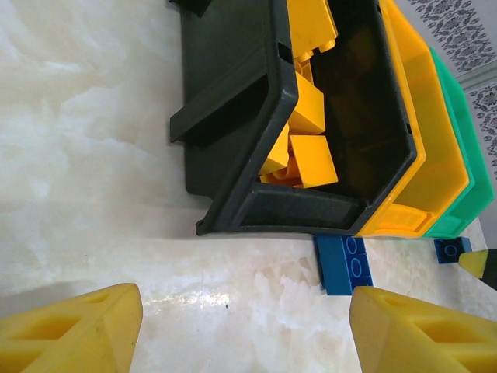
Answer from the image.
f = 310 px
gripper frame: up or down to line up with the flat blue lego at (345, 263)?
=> down
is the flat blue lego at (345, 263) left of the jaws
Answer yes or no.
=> no
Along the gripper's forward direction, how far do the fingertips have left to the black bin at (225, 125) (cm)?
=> 6.4cm
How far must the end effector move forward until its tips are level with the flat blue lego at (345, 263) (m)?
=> 0.091m
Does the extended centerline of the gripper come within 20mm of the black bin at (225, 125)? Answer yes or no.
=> no
